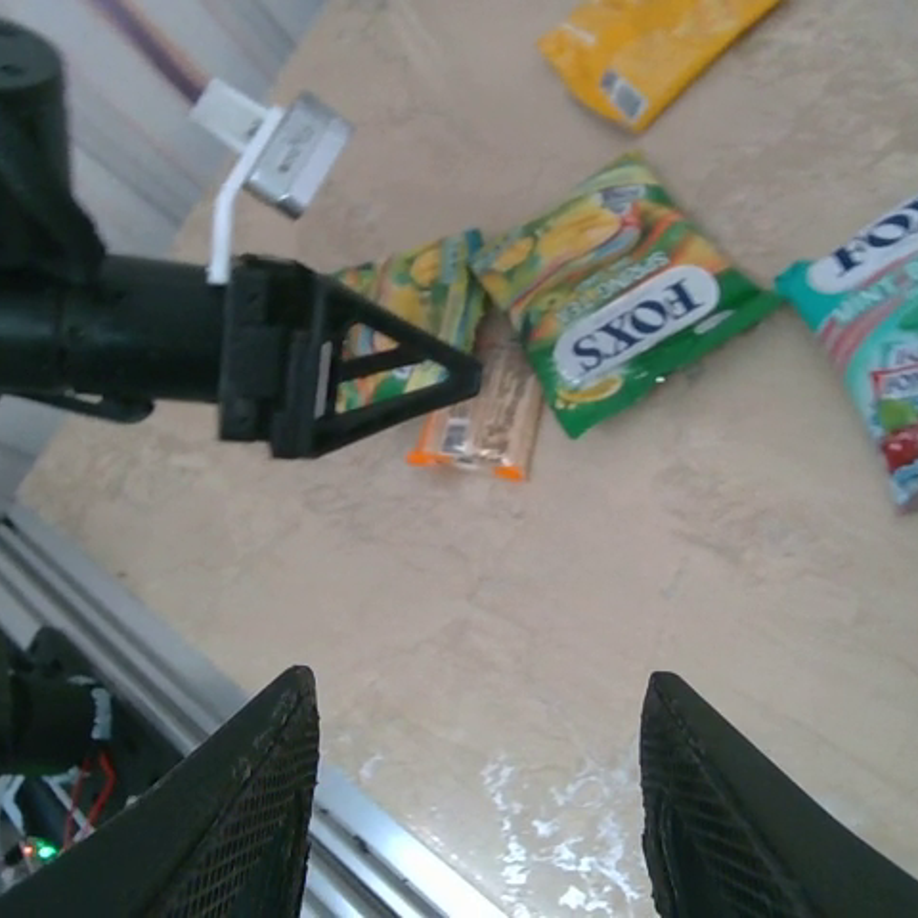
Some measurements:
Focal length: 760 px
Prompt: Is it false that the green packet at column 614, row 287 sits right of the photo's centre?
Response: No

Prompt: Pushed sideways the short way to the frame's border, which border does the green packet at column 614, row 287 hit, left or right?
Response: Right

